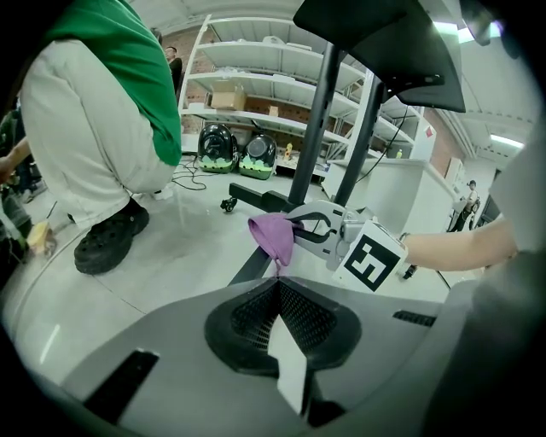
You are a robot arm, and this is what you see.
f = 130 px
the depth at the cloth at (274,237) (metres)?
0.208 metres
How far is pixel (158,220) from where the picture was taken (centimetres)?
37.1 centimetres
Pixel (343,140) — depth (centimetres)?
115.6 centimetres
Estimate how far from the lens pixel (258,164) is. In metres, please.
1.035 metres
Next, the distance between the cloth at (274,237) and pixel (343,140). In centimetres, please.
144.9 centimetres
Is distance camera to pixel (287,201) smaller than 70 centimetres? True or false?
True
